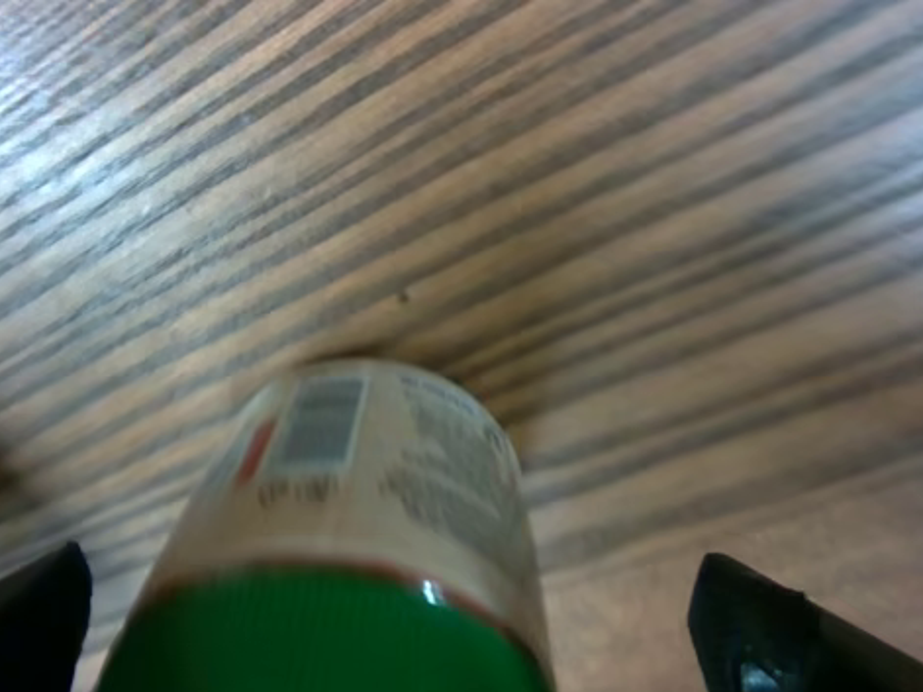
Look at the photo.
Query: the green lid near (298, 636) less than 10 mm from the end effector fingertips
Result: No
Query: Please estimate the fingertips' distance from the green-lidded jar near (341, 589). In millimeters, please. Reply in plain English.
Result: About 23 mm straight-line.
